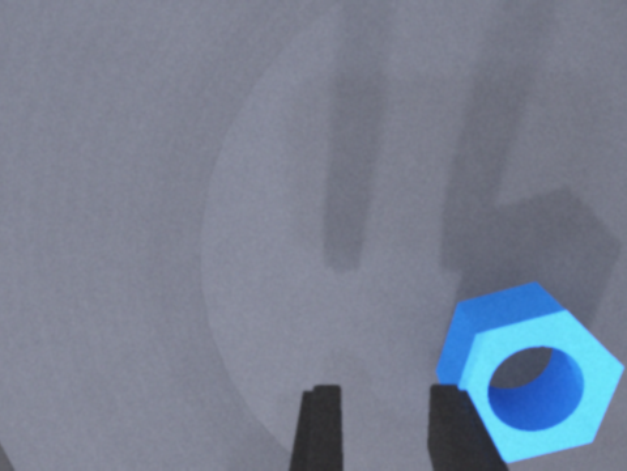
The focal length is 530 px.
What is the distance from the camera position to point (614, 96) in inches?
4.33

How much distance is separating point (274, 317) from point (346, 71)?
0.191 feet

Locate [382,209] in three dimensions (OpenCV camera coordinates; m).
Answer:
(0.015, -0.006, 0.119)

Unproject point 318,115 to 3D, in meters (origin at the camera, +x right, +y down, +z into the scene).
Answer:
(0.001, -0.026, 0.114)

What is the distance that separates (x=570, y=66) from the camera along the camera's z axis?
10.9 cm

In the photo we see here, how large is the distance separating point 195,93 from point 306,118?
23 mm

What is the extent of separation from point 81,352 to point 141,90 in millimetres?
60

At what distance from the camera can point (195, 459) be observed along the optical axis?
131mm

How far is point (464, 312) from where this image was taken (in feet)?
0.387

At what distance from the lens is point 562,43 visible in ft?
0.354

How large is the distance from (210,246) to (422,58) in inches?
2.44

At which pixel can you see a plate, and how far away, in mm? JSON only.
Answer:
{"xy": [340, 220], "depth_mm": 120}

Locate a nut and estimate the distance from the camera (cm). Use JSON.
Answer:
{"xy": [544, 401], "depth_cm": 12.0}

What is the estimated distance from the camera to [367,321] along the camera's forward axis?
12.6cm

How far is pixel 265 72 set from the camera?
0.367ft

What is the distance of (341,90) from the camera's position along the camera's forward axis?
0.112m
